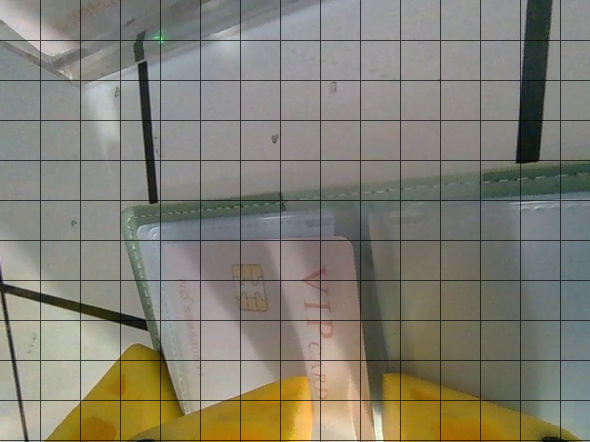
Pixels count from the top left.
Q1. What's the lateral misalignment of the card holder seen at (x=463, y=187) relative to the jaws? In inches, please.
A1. For the card holder seen at (x=463, y=187): 0.9 inches right.

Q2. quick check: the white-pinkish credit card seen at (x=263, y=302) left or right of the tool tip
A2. Pretty sure it's left.

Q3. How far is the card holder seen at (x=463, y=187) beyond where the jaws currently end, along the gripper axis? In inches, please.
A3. That'd be 0.3 inches.

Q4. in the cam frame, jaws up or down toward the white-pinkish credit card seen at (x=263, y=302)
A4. Should be up.

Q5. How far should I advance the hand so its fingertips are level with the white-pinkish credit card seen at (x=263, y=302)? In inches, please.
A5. Around 0.4 inches to go.

